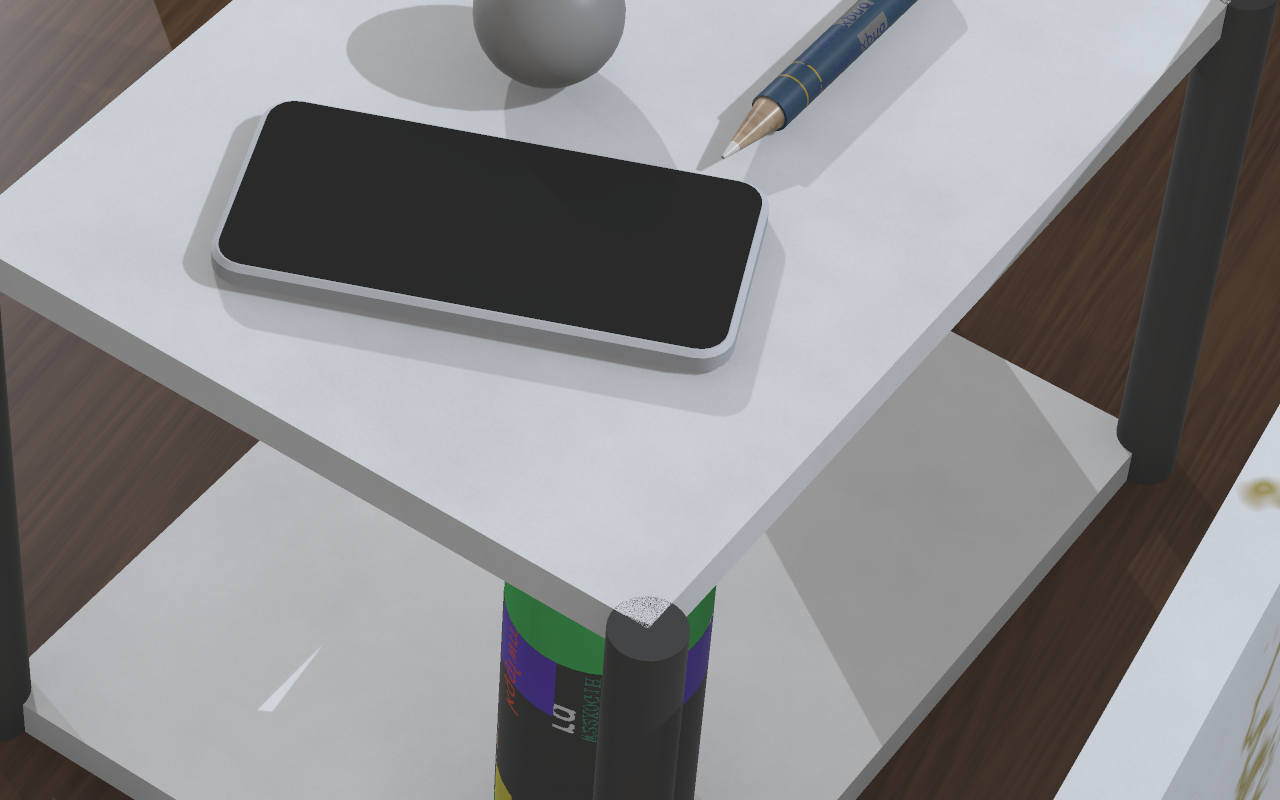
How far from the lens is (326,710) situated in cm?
126.7

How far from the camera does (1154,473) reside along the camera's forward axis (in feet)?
4.469

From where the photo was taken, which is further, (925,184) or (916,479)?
(916,479)

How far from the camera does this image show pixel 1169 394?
1334 millimetres

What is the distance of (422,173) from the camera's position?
3.728 feet

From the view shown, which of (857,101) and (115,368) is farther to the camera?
(115,368)

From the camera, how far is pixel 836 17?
120.2 centimetres

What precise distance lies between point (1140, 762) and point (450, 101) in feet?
1.181

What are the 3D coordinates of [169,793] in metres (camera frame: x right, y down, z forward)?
(-0.140, 0.117, 1.242)

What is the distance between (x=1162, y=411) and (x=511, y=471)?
333 millimetres

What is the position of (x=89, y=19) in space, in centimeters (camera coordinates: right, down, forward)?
(-19.7, -13.6, 149.1)

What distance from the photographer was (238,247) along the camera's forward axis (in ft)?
3.652

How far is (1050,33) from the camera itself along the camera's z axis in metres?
1.202

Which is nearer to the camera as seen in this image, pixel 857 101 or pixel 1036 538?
pixel 857 101

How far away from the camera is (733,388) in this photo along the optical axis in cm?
109.9

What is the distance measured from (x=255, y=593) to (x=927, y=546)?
213mm

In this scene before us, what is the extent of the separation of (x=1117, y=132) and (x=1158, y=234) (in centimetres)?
11.8

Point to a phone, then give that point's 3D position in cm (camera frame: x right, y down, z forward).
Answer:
[493, 235], at (-3.9, -4.4, 112.2)
